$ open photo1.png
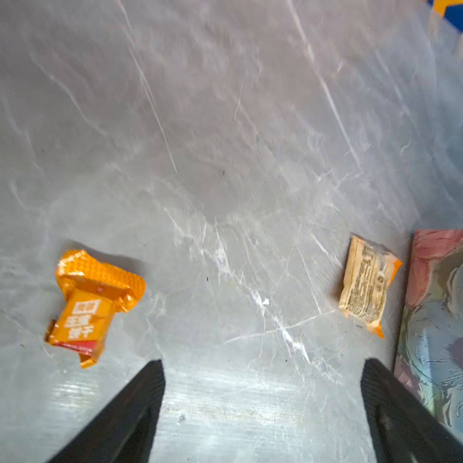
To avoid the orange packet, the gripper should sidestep right.
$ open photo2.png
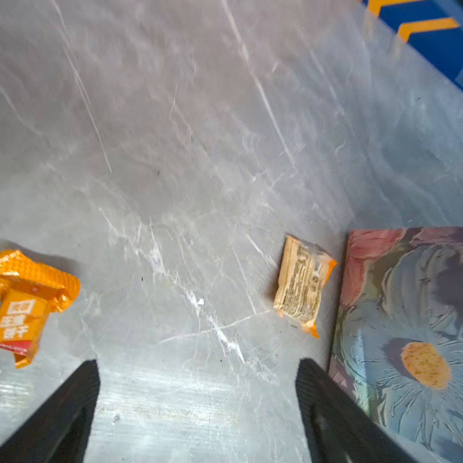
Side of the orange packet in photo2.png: left.
